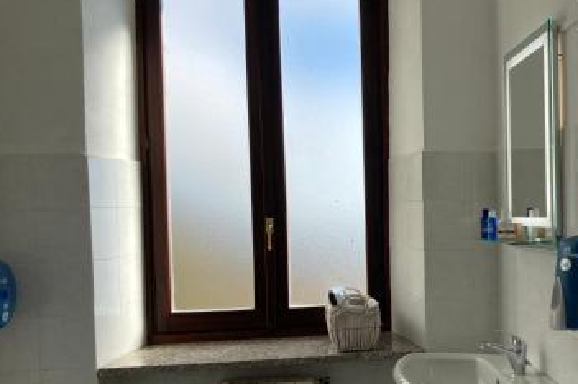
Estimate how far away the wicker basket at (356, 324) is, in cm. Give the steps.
Opposite edges: (352, 288), (352, 352)
True size ≈ 25.5 cm
Apparent size = 352 − 288 = 64 px
Focal length ≈ 680 px
Depth = focal length × true size / apparent size = 680 × 25.5 / 64 = 270.9 cm
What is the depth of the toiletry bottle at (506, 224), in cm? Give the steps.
Opposite edges: (503, 212), (505, 239)
True size ≈ 9.1 cm
Apparent size = √((505 − 503)² + (239 − 212)²) = 27 px
Depth = focal length × true size / apparent size = 680 × 9.1 / 27 = 229.2 cm
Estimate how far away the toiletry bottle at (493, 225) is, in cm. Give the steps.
Opposite edges: (493, 210), (492, 240)
True size ≈ 10.5 cm
Apparent size = √((493 − 492)² + (240 − 210)²) = 30 px
Depth = focal length × true size / apparent size = 680 × 10.5 / 30 = 238.0 cm
